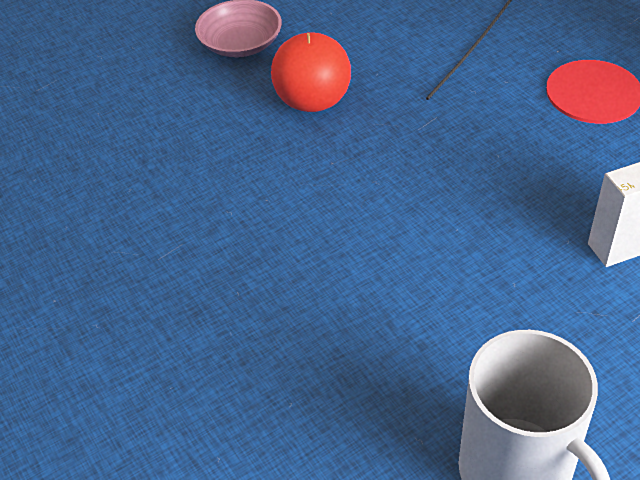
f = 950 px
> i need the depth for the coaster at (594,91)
~93.1cm
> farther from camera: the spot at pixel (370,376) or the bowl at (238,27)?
The bowl at (238,27)
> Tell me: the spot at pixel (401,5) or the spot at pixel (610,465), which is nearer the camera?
The spot at pixel (610,465)
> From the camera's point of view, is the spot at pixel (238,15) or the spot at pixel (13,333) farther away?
The spot at pixel (238,15)
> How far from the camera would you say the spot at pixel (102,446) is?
~70.3cm
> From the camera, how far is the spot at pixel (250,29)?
~102.5cm
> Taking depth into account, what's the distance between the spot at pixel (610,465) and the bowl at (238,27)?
~60.2cm
